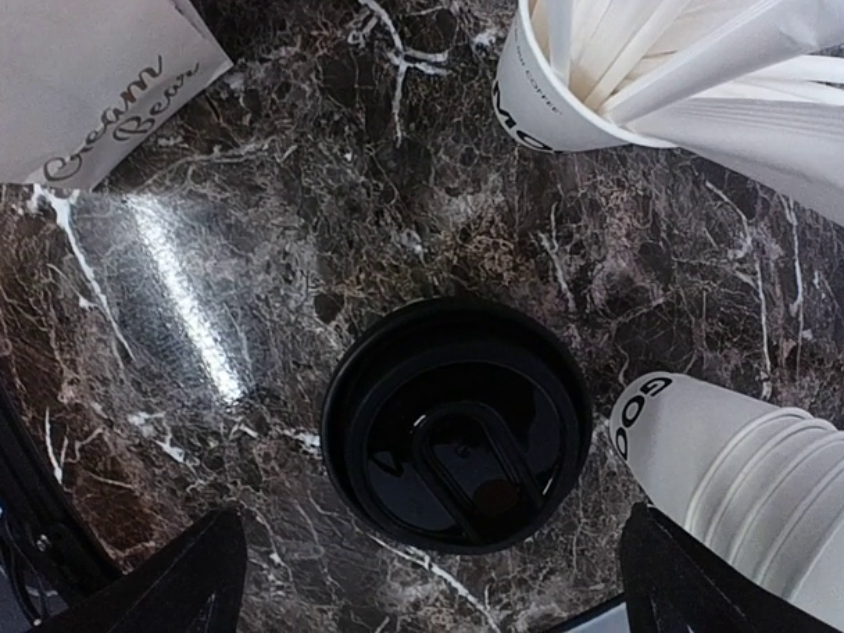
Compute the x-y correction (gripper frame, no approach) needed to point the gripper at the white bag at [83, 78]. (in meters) 0.136m to the left; 0.106m up.
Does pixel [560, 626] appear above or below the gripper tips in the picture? Below.
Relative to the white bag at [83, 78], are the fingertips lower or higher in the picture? Lower.
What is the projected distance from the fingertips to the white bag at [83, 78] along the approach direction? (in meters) 0.098m.
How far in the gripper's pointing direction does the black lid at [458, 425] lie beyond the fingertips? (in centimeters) 4.3cm.
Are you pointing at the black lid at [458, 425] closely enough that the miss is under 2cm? Yes.
